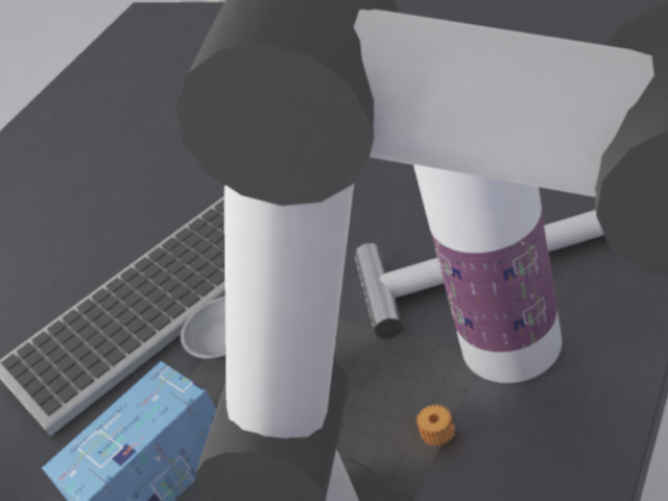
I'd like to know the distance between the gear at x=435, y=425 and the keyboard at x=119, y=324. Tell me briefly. Around 374 millimetres.
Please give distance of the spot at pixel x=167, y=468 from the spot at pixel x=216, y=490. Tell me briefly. Around 176 millimetres.
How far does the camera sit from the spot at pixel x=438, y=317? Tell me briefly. Maybe 894 millimetres.
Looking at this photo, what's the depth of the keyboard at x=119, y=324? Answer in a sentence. It's roughly 985 millimetres from the lens.
